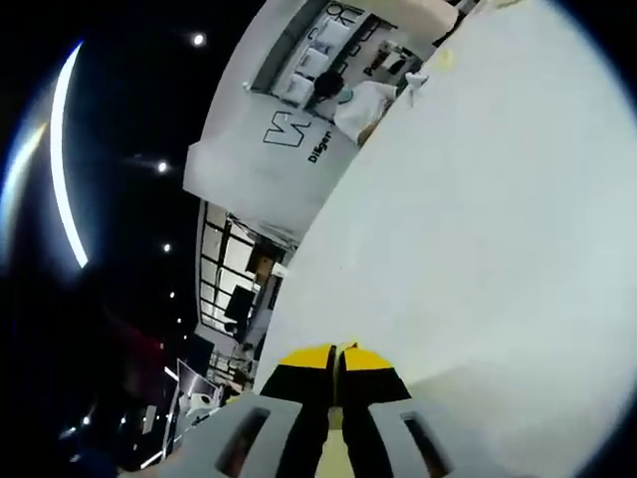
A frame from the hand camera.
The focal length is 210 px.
Tell me the distance from the camera to the surface at x=501, y=164. Measure in m. -> 0.14 metres
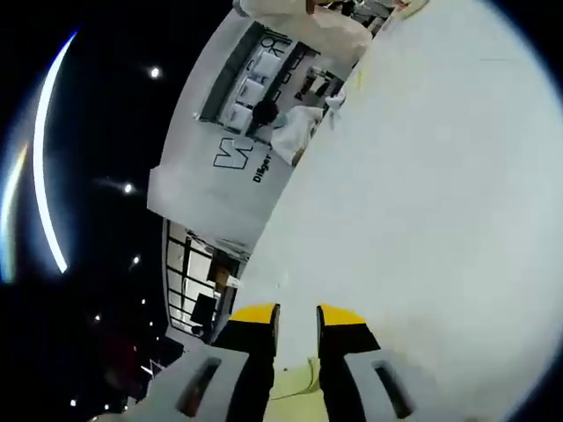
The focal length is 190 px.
Tell me the distance from the camera to the surface at x=277, y=367. Measure in m. -> 0.23 metres
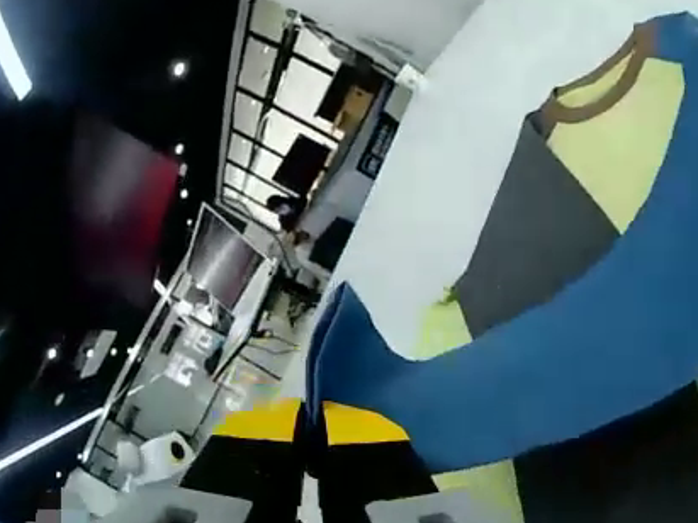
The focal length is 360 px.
Tell me the distance from the camera to the surface at x=508, y=158. Measure in m. -> 0.35 metres
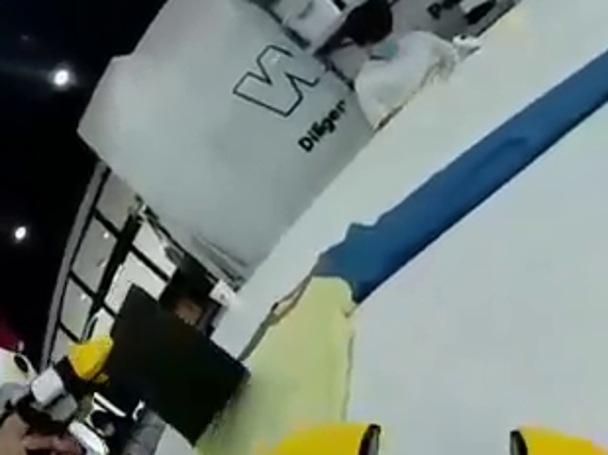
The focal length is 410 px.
Tell me the distance from the camera to the surface at x=381, y=320. Measure in m. -> 0.29 metres
